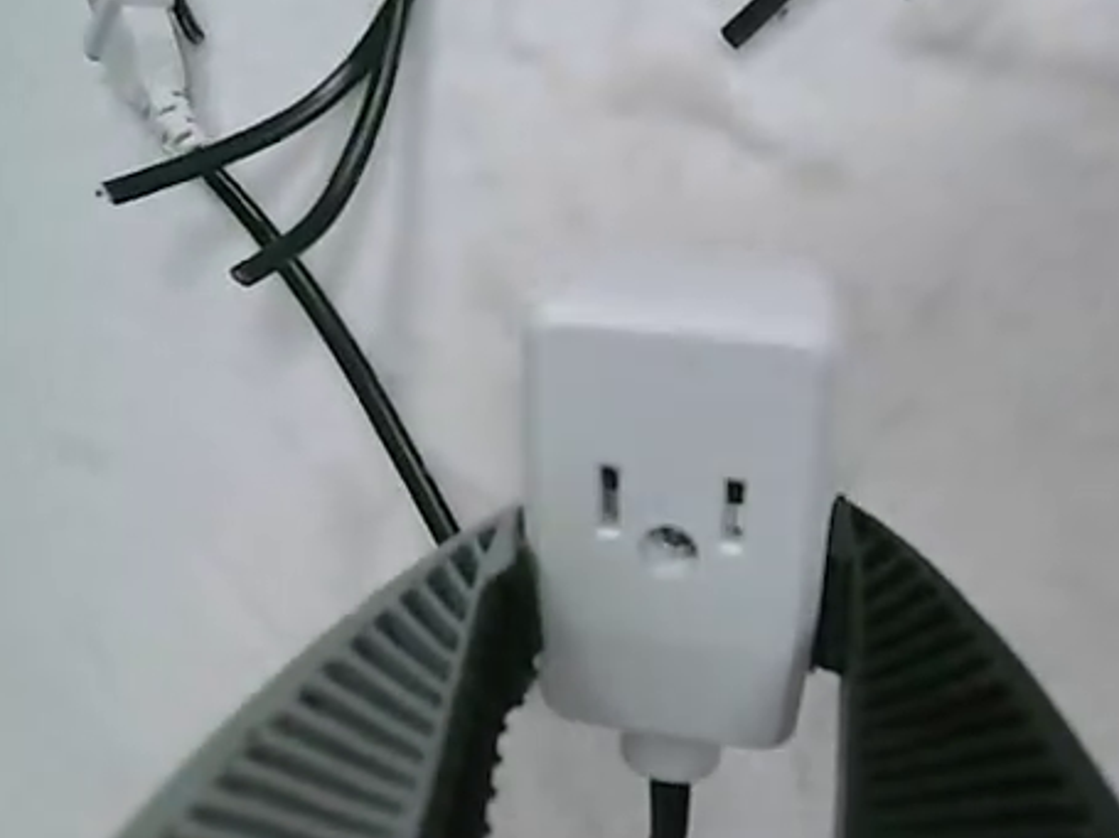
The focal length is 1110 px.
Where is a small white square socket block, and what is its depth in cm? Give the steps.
Location: (680, 492)
Endpoints: (527, 520), (827, 520)
Size in the image = 827 − 527 = 300 px
Real size ≈ 3.1 cm
Distance = focal length × real size ÷ size in the image = 1110 × 3.1 ÷ 300 = 11.5 cm
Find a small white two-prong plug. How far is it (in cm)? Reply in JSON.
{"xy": [134, 43], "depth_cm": 24.1}
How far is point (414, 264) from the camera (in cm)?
22.3
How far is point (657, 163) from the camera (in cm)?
20.1
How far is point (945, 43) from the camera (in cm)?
18.0
